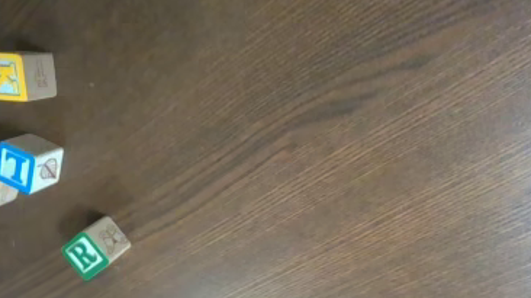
Is the cube at <96, 247>'s center x pixel coordinate less than the yellow corner block at <3, 63>'s?
Options: no | yes
no
In OpenGL-style texture coordinates with v = 0 at the bottom of the image, which has the smaller v, the cube at <96, 247> or the yellow corner block at <3, 63>?
Options: the cube | the yellow corner block
the cube
